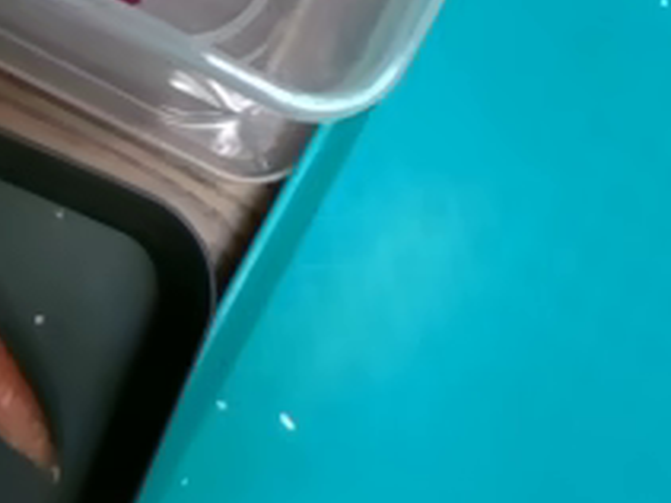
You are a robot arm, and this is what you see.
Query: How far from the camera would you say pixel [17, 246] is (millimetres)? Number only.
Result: 287
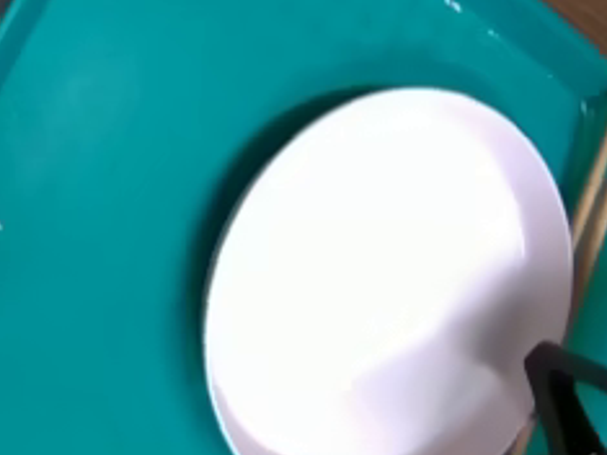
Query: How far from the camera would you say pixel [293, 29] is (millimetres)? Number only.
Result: 343
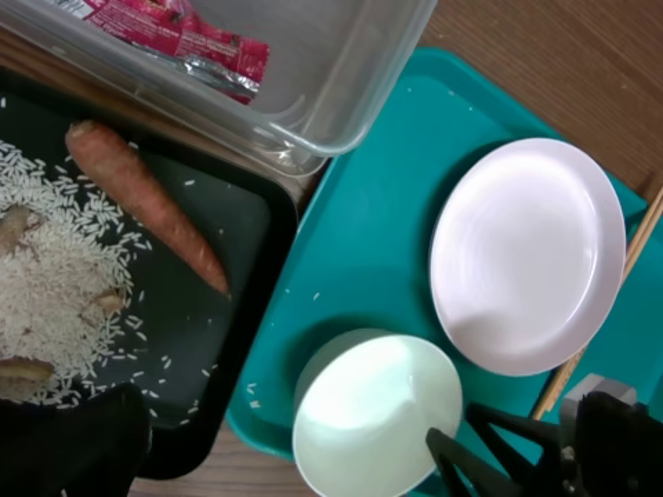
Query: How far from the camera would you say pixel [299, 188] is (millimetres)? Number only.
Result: 298
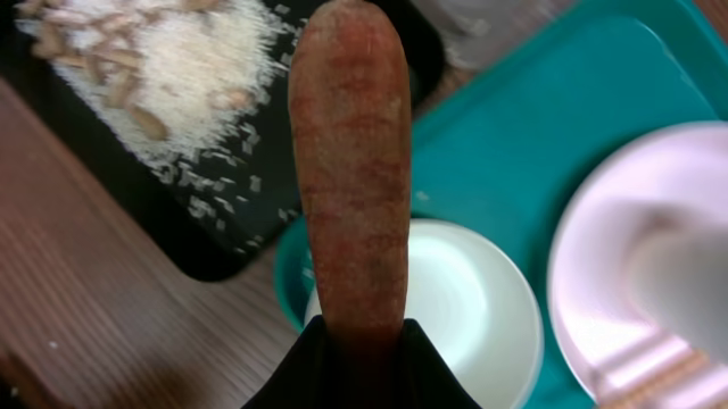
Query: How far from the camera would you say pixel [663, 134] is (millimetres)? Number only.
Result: 212
